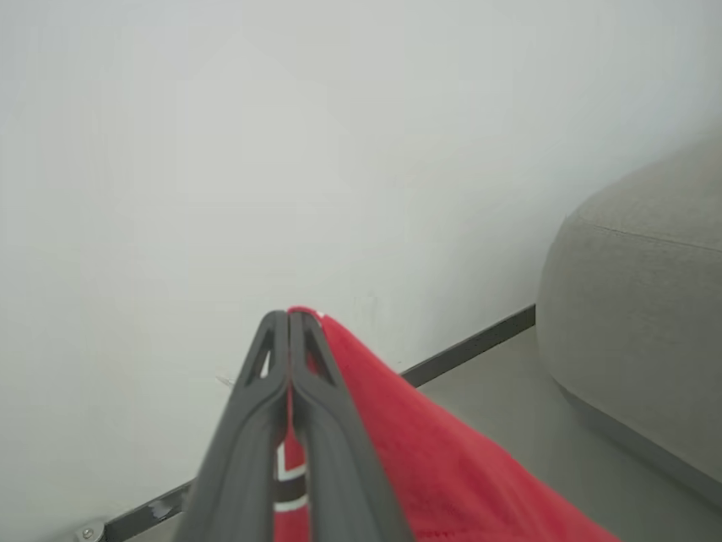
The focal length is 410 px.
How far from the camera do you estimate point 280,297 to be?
0.63 m

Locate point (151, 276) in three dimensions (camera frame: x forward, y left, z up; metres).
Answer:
(0.537, 0.293, -0.007)

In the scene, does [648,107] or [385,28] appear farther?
[648,107]

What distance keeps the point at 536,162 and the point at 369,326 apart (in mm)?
409

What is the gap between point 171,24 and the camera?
1.562ft

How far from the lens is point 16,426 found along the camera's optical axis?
0.50 meters

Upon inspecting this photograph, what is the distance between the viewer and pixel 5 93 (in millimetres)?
417

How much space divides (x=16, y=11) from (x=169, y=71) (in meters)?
0.17

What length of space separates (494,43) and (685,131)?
51.2 cm

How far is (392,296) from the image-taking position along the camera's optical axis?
2.359ft

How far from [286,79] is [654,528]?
712mm

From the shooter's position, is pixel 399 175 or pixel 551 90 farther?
pixel 551 90

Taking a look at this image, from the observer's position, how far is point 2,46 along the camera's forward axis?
0.41m

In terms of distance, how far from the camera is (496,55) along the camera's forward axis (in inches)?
26.55

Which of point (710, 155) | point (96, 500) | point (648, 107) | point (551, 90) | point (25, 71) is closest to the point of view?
point (25, 71)

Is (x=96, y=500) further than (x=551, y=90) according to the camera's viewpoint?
No

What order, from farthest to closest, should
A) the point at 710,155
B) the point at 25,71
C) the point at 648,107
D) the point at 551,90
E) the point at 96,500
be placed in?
the point at 648,107 > the point at 551,90 > the point at 96,500 > the point at 710,155 > the point at 25,71

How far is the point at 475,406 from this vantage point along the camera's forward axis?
0.72 m

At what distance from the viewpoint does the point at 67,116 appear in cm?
45.0

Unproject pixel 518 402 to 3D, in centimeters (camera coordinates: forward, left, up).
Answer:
(70.5, -26.0, -22.0)

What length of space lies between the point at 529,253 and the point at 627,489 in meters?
0.42

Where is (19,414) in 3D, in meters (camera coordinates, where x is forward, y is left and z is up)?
(0.496, 0.485, -0.205)

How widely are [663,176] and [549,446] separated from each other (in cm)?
38.6
